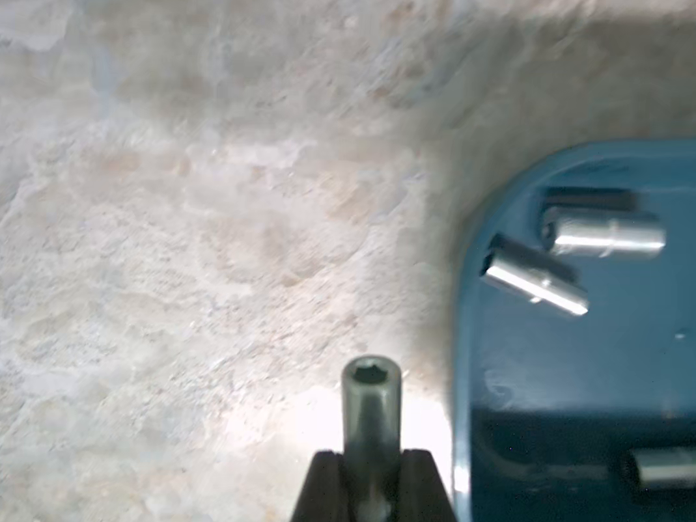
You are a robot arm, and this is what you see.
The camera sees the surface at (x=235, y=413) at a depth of 8.9in.
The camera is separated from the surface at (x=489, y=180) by 7.8in.
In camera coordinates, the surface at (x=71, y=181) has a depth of 8.2in.
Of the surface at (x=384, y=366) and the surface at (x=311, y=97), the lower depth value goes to the surface at (x=384, y=366).
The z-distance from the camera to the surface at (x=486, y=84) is 7.5in.
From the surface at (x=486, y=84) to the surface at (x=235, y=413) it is 7.5in.
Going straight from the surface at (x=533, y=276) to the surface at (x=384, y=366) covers 5.3in.
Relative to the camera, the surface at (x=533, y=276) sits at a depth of 7.6in.
